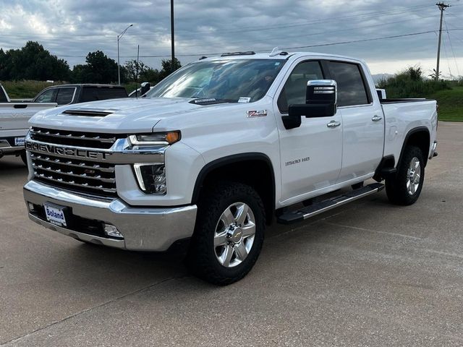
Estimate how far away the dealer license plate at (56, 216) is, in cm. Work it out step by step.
Opposite edges: (44, 205), (66, 226)
Physical span ≈ 24.9 cm
Span in the image = √((66 - 44)² + (226 - 205)²) = 30 px
Focal length ≈ 480 px
Depth = focal length · physical span / span in the image = 480 · 24.9 / 30 = 398.4 cm
